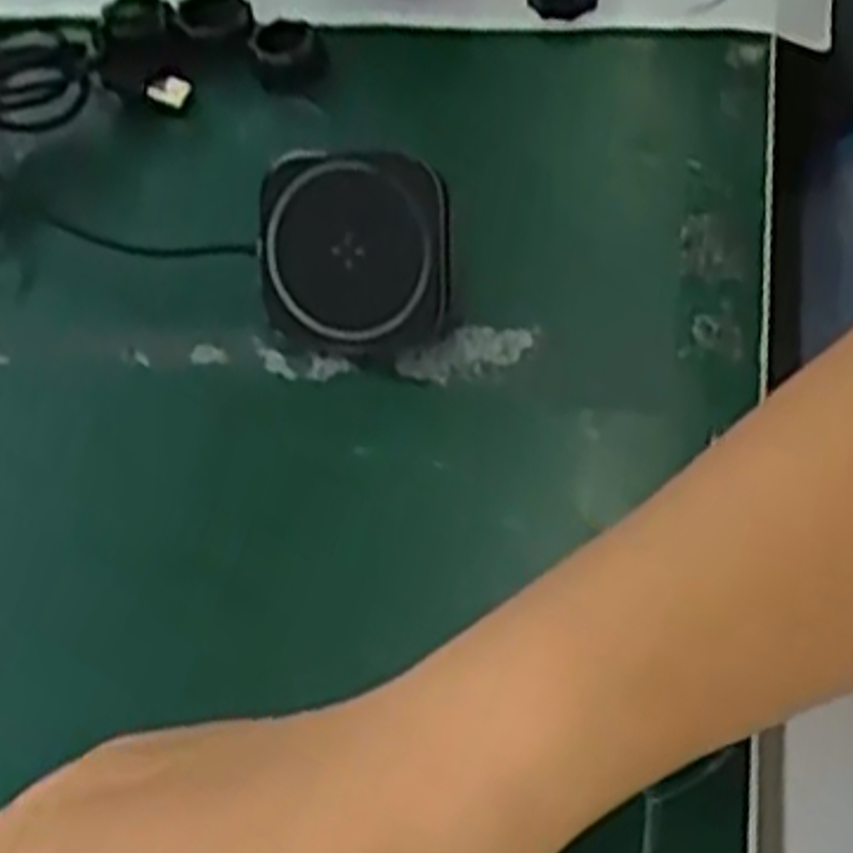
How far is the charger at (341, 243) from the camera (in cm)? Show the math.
Endpoints: (353, 151), (354, 357)
Real size ≈ 6.4 cm
Apparent size = sqrt((354 - 353)^2 + (357 - 151)^2) = 206 px
Focal length ≈ 1400 px
Depth = focal length * real size / apparent size = 1400 * 6.4 / 206 = 43.5 cm
